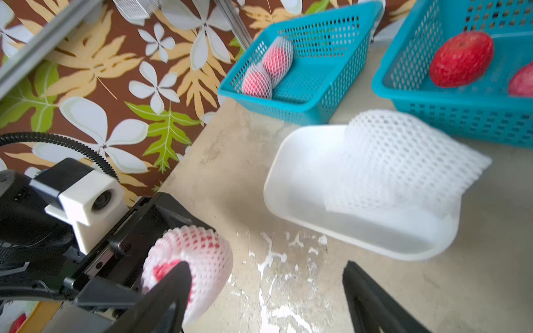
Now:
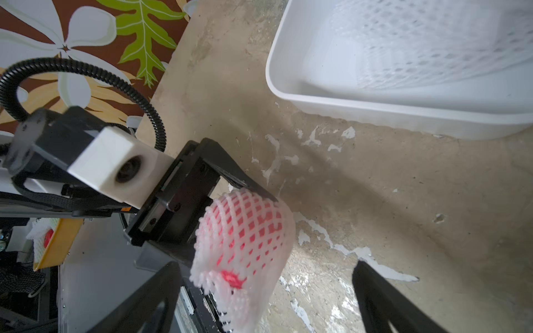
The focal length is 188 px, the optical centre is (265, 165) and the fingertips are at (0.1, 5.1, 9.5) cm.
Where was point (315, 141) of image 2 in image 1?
[299, 243]
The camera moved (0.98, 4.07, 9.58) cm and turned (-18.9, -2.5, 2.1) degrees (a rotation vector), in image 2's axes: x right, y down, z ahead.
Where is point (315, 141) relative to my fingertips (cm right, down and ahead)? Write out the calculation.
Same point in image 1: (299, 243)
Lens distortion: small, but non-square pixels can throw off triangulation
Depth by eye ~ 24.2 cm
Right of the camera ~ 6.5 cm
Down from the camera ~ -2.9 cm
From the fingertips = (right, down, depth) - fingertips = (6.5, -2.9, 24.2) - (0.1, 5.1, 9.5) = (6.4, -8.0, 14.7) cm
Between the fingers? no
